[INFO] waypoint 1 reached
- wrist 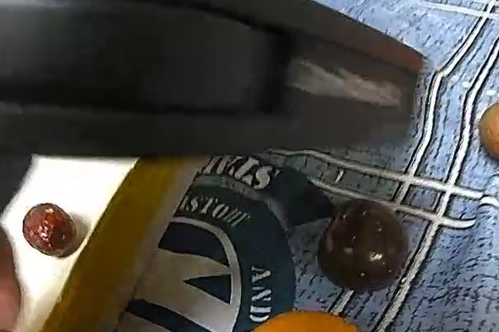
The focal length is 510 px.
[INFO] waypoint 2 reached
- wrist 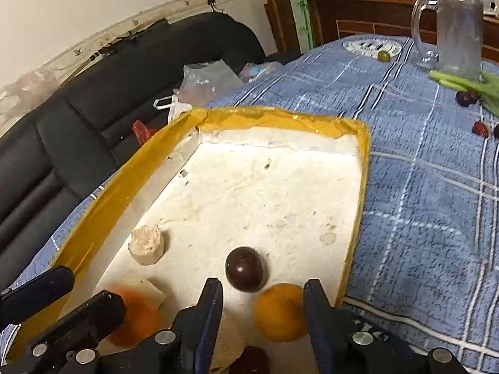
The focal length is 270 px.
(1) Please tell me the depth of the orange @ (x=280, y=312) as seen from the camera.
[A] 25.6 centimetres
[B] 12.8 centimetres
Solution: B
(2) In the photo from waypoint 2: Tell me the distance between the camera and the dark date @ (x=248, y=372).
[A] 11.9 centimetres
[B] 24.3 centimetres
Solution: A
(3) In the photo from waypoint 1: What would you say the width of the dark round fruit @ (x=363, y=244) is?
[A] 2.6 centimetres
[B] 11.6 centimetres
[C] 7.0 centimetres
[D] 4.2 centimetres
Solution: A
